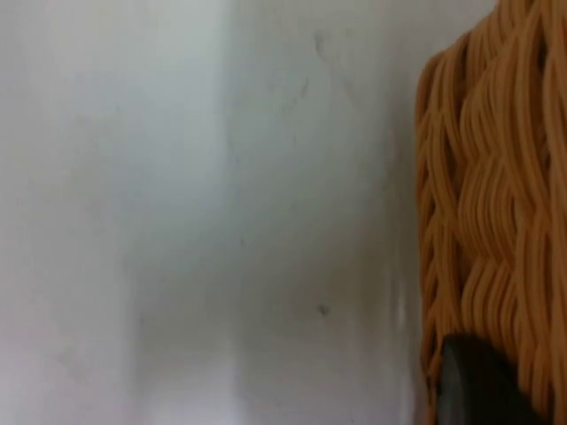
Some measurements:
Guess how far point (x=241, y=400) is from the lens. About 0.136 m.
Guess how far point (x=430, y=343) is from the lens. About 0.137 m.
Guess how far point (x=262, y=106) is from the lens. About 0.138 m.
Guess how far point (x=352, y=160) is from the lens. About 0.149 m.
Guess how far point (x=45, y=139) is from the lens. About 0.117 m.
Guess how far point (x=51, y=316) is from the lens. About 0.118 m.
